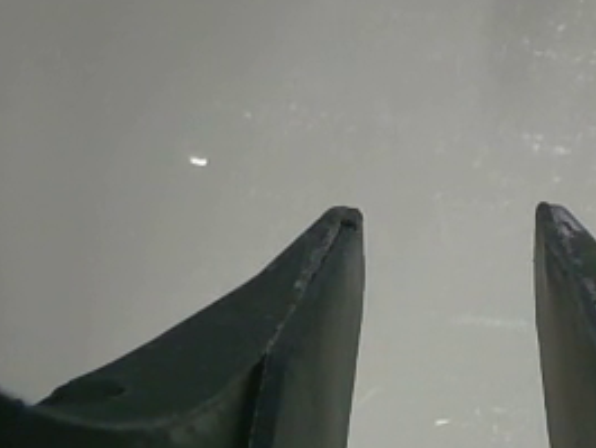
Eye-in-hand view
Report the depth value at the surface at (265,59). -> 229 millimetres
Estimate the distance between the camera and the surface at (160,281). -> 265 millimetres
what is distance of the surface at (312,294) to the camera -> 105 millimetres
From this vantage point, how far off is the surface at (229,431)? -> 65 millimetres
